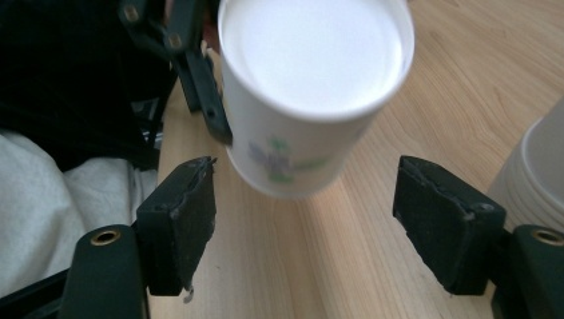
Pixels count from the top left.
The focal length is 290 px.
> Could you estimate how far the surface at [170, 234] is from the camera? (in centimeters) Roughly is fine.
7
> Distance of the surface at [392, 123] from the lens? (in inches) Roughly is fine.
11
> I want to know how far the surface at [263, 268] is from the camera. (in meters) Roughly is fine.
0.22
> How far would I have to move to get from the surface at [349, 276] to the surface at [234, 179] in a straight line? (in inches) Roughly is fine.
5
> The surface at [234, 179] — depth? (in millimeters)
284
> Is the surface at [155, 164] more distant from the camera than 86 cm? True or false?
False
